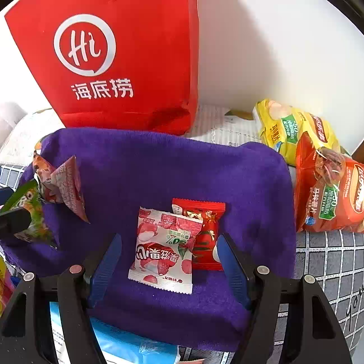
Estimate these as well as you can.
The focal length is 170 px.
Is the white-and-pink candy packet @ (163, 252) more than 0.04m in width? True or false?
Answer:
True.
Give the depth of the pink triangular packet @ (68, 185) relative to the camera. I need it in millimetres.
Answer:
Roughly 160mm from the viewpoint.
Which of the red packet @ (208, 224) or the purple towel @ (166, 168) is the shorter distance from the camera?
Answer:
The red packet is nearer the lens.
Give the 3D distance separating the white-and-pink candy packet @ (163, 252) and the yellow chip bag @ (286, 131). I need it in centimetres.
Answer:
Just about 20.8cm.
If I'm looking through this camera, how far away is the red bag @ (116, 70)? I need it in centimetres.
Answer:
14.8cm or so.
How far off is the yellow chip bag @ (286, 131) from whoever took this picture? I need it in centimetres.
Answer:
Somewhere near 17.8cm.
